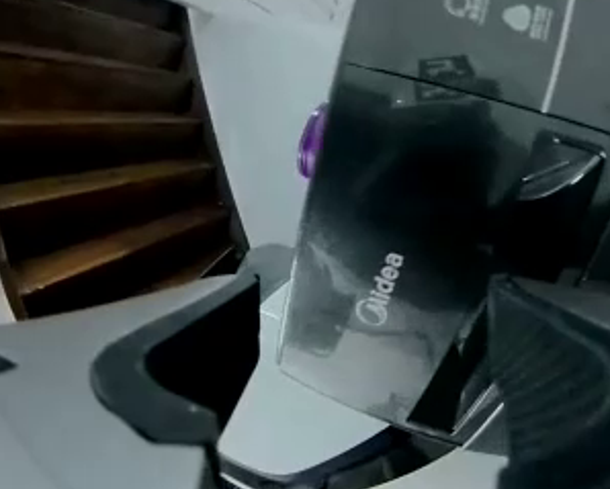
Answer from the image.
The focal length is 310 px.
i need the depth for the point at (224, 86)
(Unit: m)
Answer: Estimated at 1.69 m.
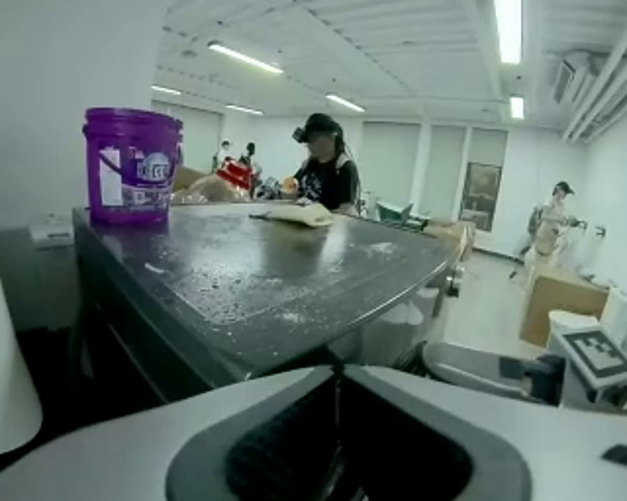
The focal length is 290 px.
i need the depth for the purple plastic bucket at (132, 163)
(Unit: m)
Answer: Estimated at 0.39 m.
